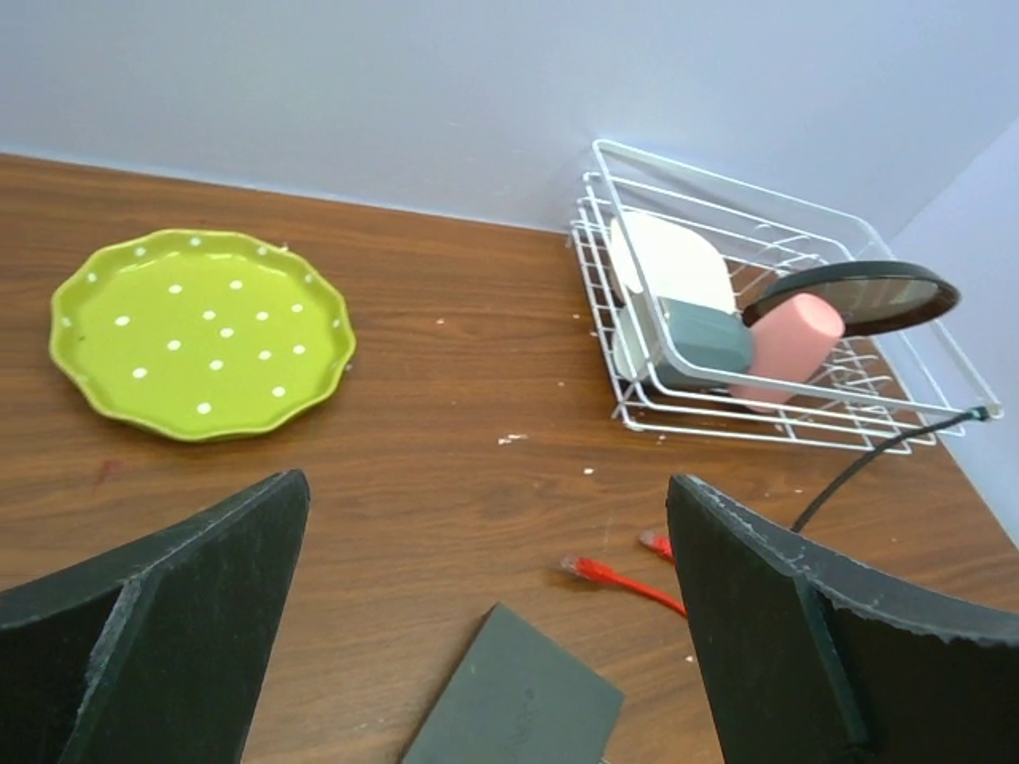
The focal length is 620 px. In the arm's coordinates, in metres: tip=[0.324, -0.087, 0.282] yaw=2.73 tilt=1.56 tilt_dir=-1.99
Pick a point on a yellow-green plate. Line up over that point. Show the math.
Yellow-green plate: pixel (193, 335)
Going straight down, the gripper lands at: (333, 732)
Error right in the picture ~ -0.146 m
Error up in the picture ~ 0.243 m
Picture right, in the arm's axes = (cos(yaw), sin(yaw)) = (cos(2.73), sin(2.73)) = (-0.916, 0.400)
Picture up, in the arm's axes = (-sin(yaw), cos(yaw)) = (-0.400, -0.916)
Move = error right * picture right + error up * picture up = -0.146 * (-0.916, 0.400) + 0.243 * (-0.400, -0.916) = (0.037, -0.281) m
Goal = tip + move = (0.324, -0.087) + (0.037, -0.281) = (0.361, -0.368) m
Length of the move = sqrt(0.037**2 + (-0.281)**2) = 0.283 m
Lined up before moving (within 0.02 m)? 0.283 >= 0.02, so no
